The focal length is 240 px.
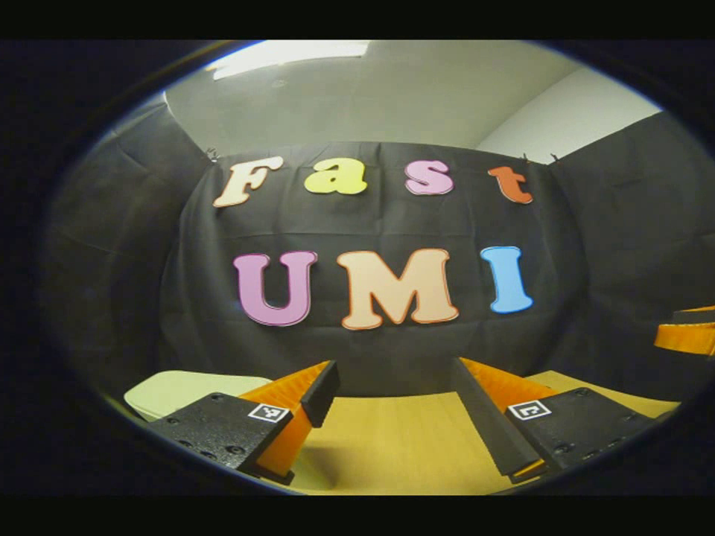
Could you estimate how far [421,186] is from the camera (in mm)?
808

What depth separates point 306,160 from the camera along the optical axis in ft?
2.956

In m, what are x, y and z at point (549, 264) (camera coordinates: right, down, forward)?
(0.645, -0.015, 0.604)

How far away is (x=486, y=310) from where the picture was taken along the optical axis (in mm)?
635

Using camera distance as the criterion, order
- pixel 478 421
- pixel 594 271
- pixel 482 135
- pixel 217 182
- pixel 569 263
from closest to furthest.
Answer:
1. pixel 478 421
2. pixel 594 271
3. pixel 569 263
4. pixel 217 182
5. pixel 482 135

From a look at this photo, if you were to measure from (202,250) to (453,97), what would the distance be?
94.87 inches

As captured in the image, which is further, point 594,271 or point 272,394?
point 594,271

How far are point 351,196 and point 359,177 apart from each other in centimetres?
11.9

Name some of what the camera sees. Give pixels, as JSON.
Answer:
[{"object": "garbage bin", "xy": [177, 391]}]

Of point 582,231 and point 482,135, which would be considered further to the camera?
point 482,135

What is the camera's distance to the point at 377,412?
588 millimetres

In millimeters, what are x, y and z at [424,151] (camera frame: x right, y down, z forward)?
(274, -587, 886)

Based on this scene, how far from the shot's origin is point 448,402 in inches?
24.03

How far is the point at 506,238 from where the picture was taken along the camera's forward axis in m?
0.684

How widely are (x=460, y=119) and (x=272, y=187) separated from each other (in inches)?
84.52

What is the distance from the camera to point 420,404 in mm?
618

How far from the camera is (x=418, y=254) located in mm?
697

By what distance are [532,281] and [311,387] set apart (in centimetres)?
78.9
